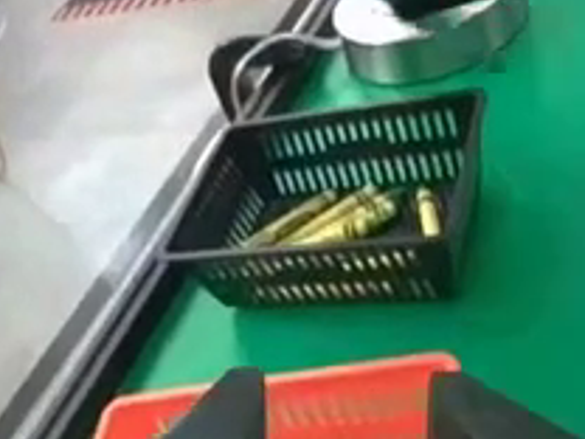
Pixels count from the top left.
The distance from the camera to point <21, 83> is 122.4 in.
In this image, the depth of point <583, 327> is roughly 15.7 in.
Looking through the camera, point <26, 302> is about 83.7 in away.
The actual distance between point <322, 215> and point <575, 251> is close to 5.5 in.
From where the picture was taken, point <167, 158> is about 92.8 in away.
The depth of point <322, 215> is 20.0 in.
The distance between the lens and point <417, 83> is 23.4 in.
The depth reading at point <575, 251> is 17.1 in.
